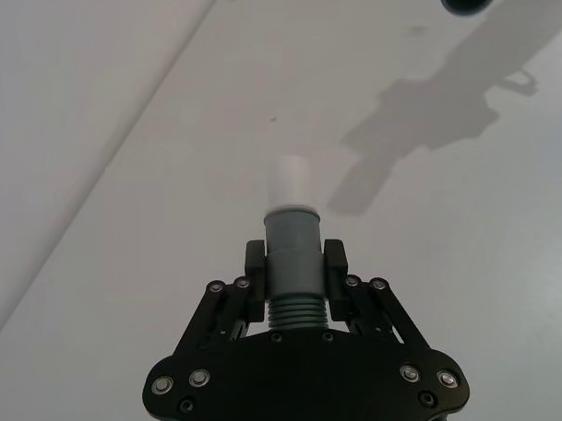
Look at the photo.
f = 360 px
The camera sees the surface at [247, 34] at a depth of 437 millimetres.
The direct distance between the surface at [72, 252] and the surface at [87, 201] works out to 53 millimetres.
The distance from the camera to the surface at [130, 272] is 280 millimetres.
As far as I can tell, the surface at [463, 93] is 304 millimetres from the camera.
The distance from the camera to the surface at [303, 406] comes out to 94 millimetres.
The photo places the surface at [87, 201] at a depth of 330 millimetres.
